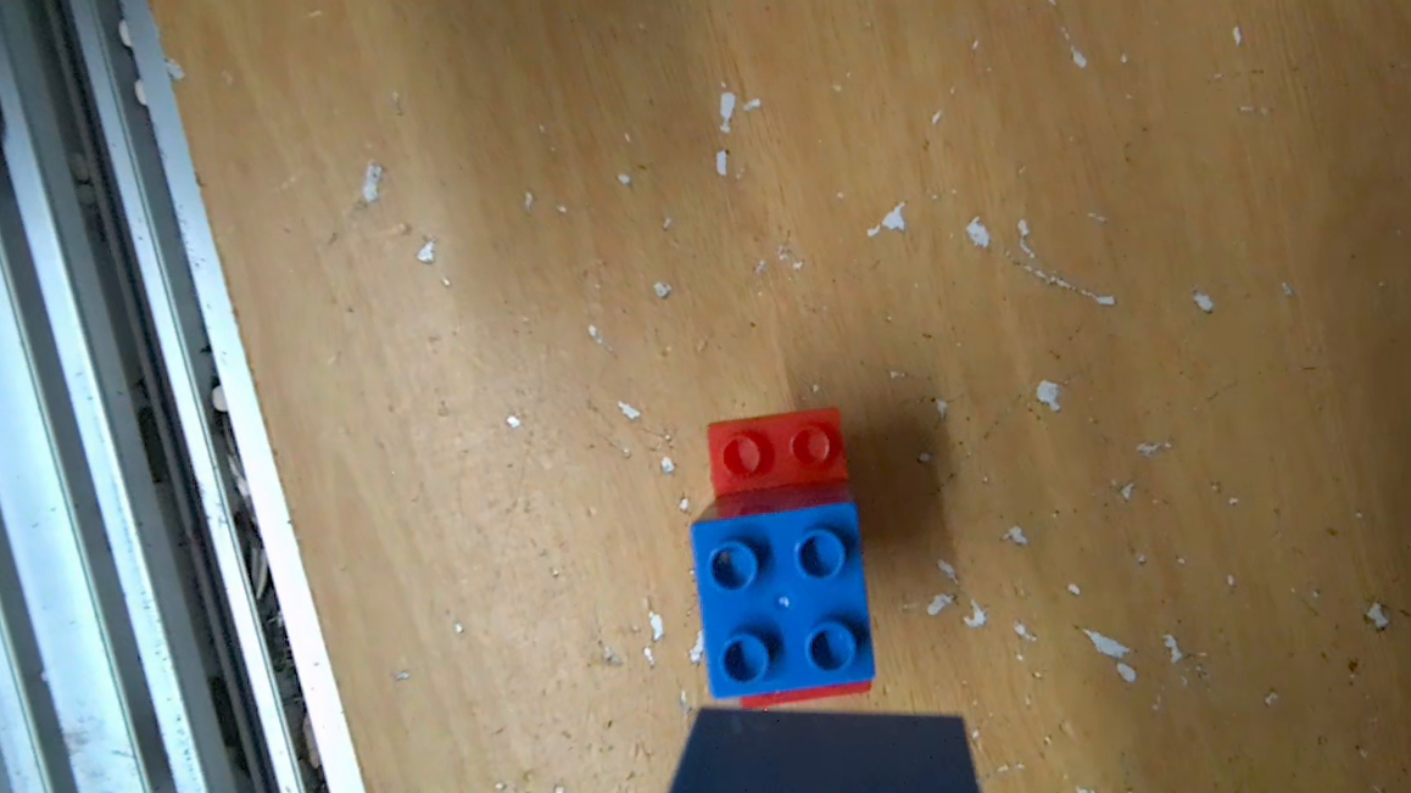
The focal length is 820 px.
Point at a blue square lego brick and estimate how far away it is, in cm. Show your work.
Position in the image: (776, 542)
Edge pixels: (700, 598), (864, 582)
Apparent span = √((864 - 700)² + (598 - 582)²) = 165 px
Real span ≈ 3.0 cm
Distance = focal length · real span / apparent span = 820 · 3.0 / 165 = 14.9 cm
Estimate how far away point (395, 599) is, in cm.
25.2
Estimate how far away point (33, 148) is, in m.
0.250
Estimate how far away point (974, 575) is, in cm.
24.8
